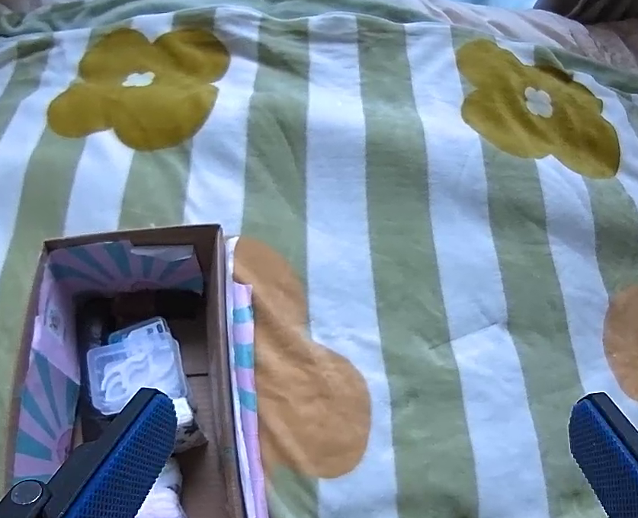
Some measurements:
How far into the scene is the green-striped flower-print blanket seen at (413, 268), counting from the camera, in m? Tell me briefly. About 0.497 m.
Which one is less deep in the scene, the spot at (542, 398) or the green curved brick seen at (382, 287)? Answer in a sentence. The camera can't see the green curved brick from here.
